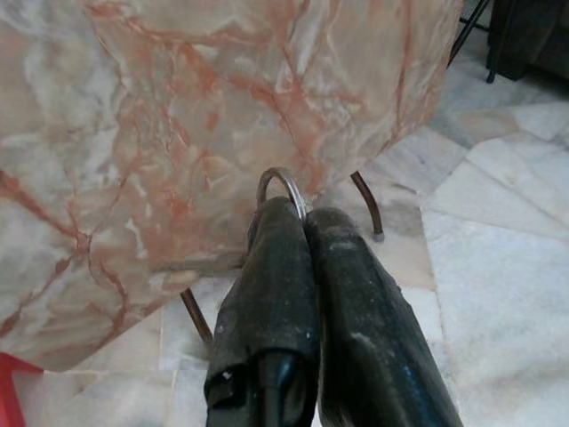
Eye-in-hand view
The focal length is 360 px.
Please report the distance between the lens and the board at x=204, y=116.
Roughly 41.5 cm.

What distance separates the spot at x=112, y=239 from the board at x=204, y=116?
Roughly 18.7 cm.

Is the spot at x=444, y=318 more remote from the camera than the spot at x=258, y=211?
Yes.

